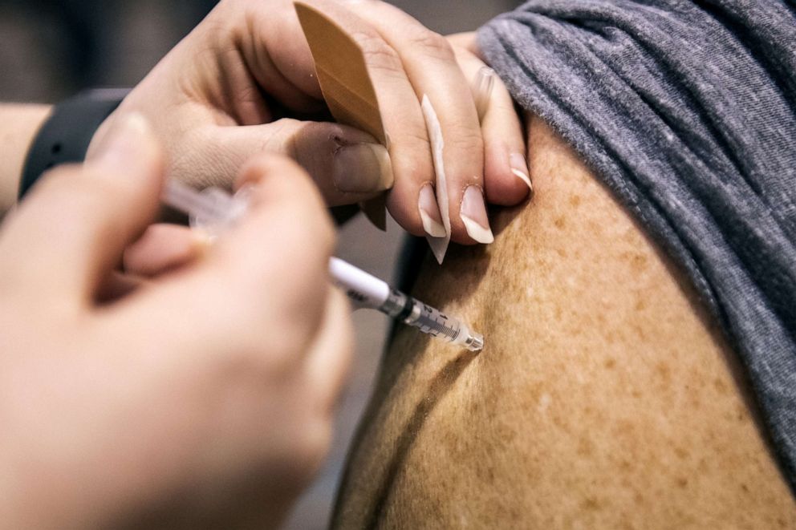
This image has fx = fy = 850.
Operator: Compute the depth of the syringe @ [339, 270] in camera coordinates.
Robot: Approximately 223 mm.
